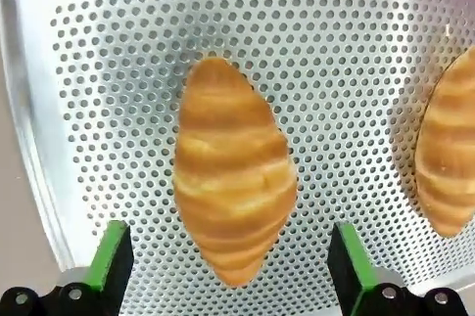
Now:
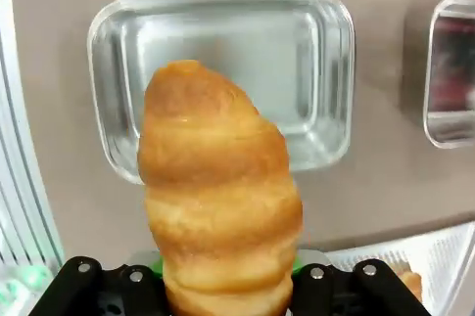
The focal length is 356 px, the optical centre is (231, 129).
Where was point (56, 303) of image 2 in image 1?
on the gripper
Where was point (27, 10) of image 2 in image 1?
out of view
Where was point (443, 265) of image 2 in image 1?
out of view
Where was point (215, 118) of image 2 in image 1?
moved
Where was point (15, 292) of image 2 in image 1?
out of view
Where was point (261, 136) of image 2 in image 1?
moved
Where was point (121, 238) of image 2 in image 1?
out of view
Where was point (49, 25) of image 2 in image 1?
out of view
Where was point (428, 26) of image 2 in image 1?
out of view
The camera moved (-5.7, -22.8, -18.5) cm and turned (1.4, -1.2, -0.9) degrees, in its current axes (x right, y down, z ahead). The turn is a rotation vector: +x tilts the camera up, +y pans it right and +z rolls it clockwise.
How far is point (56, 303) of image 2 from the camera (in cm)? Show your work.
In image 1: it moves with the camera, so can't triangulate
Estimated depth ≈ 8.5 cm
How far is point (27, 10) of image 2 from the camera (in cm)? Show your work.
In image 1: out of view, so can't triangulate
Estimated depth ≈ 25.9 cm
